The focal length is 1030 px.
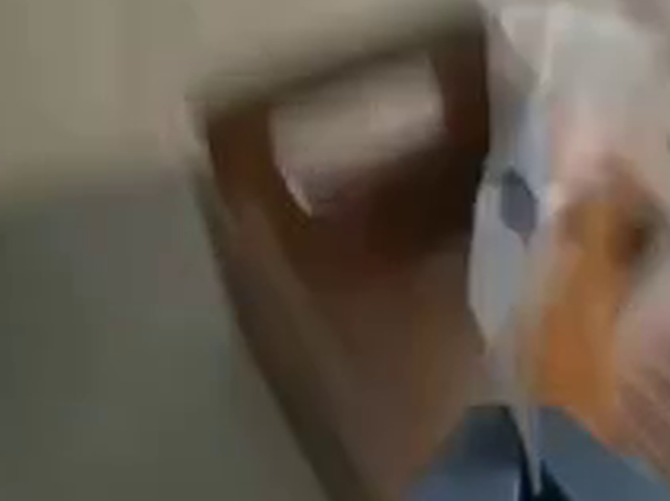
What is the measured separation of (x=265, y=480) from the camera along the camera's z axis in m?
0.22

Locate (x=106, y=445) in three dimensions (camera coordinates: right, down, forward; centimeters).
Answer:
(-5.0, 4.4, 23.3)

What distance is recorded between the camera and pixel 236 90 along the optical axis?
209 millimetres

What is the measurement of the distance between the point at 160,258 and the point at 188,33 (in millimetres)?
99

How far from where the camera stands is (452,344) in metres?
0.23

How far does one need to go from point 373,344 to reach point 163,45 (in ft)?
0.48

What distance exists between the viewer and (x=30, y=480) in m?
0.23

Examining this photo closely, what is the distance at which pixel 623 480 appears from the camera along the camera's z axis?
0.08 meters

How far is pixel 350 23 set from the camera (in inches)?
13.09

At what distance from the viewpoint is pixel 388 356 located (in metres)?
0.23

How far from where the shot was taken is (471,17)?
0.22 m

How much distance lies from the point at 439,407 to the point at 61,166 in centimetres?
13.9

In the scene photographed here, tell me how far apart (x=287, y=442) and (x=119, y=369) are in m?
0.05

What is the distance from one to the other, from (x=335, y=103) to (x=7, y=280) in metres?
0.11

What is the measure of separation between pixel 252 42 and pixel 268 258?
147 mm

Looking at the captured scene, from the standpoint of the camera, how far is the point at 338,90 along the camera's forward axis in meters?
0.21

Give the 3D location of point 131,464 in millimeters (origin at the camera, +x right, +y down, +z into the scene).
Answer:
(-44, 47, 229)

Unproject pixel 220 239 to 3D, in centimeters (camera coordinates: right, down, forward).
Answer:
(-2.3, -0.2, 21.2)
